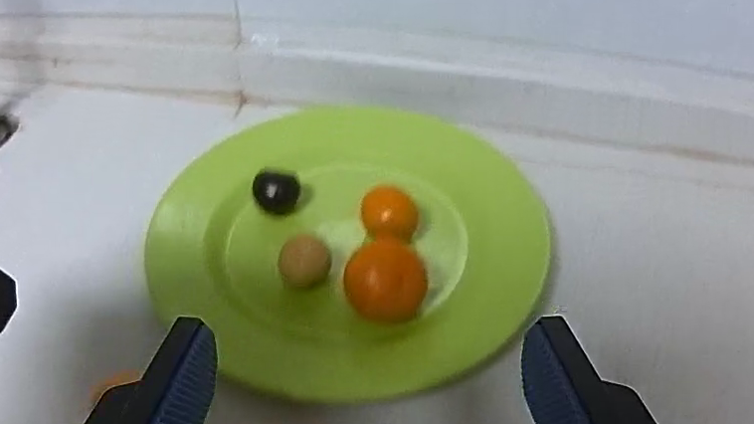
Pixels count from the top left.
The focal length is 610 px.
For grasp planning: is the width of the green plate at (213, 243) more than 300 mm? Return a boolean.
false
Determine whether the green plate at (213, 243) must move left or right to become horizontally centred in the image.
right
